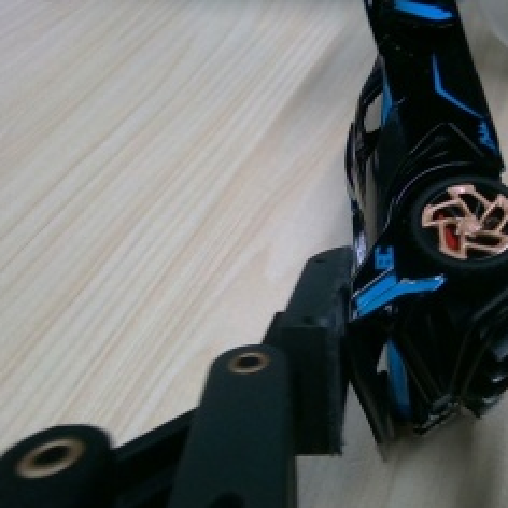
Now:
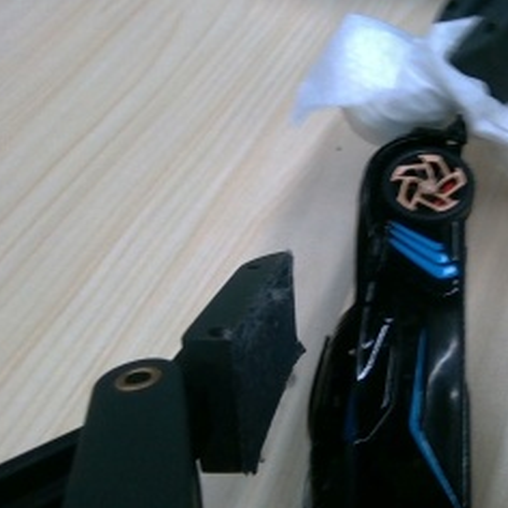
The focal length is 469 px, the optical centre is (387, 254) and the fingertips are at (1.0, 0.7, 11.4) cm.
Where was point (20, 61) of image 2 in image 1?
[43, 85]
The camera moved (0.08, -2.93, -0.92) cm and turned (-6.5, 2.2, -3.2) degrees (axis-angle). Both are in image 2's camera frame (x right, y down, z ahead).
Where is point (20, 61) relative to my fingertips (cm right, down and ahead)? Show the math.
In image 1: (43, 85)
Lens distortion: small
Without the rotation = (43, 85) rotated by (6.5, -2.2, 3.2) degrees = (8, -6)
Shift in y = -6 - 61 = -67 px
Pixels from centre = -6 - 254 = -260 px
Depth = (focal length * move down - pixels from centre * move ahead) / shift = (469 * (-2.93) - (-260) * (-0.92)) / (-67) = (-1374.17 - 239.2) / (-67) = -1613.37 / (-67) = 24.1 cm
Right of the camera ~ -19.1 cm
Down from the camera ~ -10.0 cm
From the fingertips = (right, down, depth) - fingertips = (-19.1, -10.0, 24.1) - (1.0, 0.7, 11.4) = (-20.1, -10.7, 12.7) cm
Is that point where the fingertips would close? no
